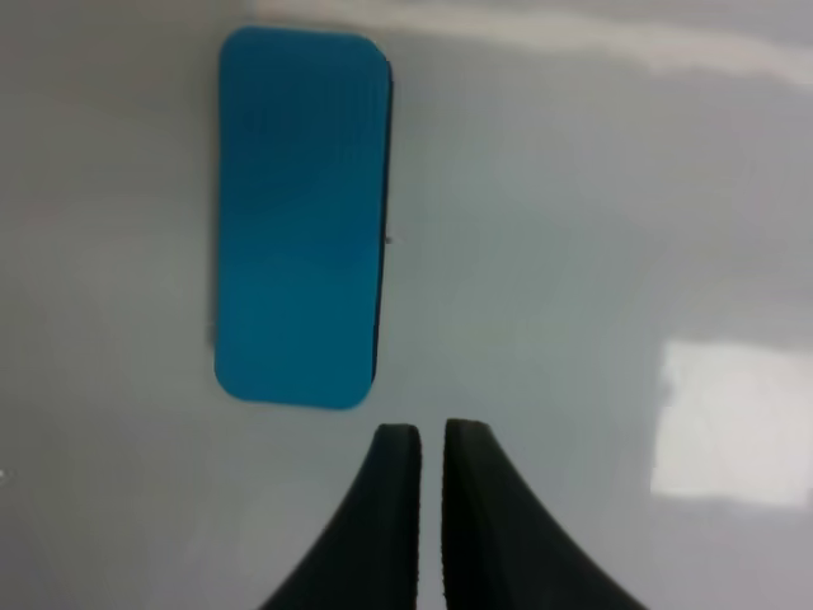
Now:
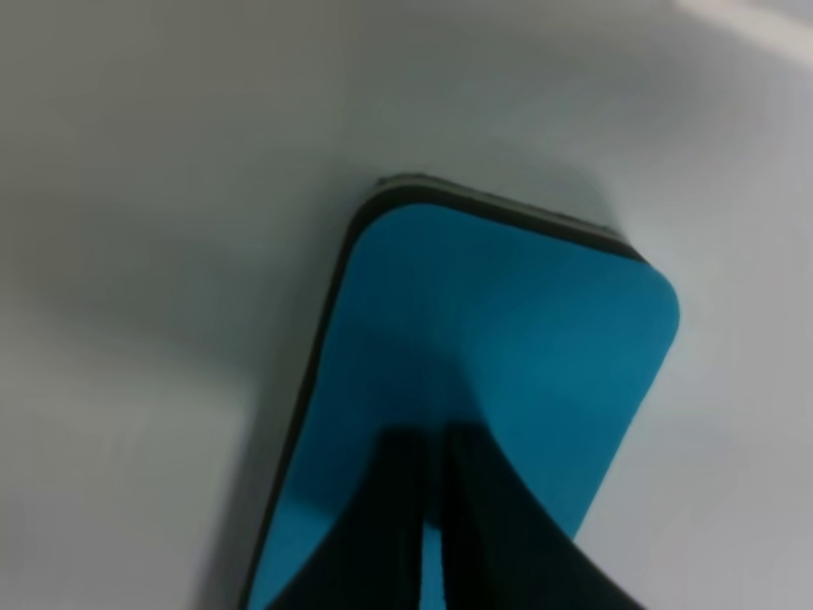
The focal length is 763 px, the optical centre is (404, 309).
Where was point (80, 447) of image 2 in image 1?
[123, 239]
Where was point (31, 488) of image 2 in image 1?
[106, 267]
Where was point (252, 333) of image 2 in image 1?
[182, 162]
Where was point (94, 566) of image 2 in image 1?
[142, 306]
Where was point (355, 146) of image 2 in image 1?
[202, 64]
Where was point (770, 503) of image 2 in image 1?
[475, 204]
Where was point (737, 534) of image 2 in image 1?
[465, 227]
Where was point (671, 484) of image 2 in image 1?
[415, 204]
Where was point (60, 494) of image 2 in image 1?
[119, 267]
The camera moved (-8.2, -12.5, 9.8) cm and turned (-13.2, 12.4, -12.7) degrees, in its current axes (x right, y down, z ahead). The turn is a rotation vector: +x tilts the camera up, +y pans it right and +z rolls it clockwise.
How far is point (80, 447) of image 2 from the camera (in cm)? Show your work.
Match in image 1: (123, 239)
Lens distortion: small
Corrected for the turn = (123, 239) rotated by (13.2, -12.4, 12.7) degrees = (-61, -58)
Shift in y = -58 - 447 = -505 px
Pixels from centre = -58 - 309 = -367 px
Depth = (focal length * move down - pixels from centre * move ahead) / shift = (763 * (-12.5) - (-367) * 9.8) / (-505) = (-9537.5 - (-3596.6)) / (-505) = -5940.9 / (-505) = 11.8 cm
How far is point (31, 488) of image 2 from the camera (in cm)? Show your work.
Match in image 1: (106, 267)
Lens distortion: small
Corrected for the turn = (106, 267) rotated by (13.2, -12.4, 12.7) degrees = (-86, -29)
Shift in y = -29 - 488 = -517 px
Pixels from centre = -29 - 309 = -338 px
Depth = (focal length * move down - pixels from centre * move ahead) / shift = (763 * (-12.5) - (-338) * 9.8) / (-517) = (-9537.5 - (-3312.4)) / (-517) = -6225.1 / (-517) = 12.0 cm
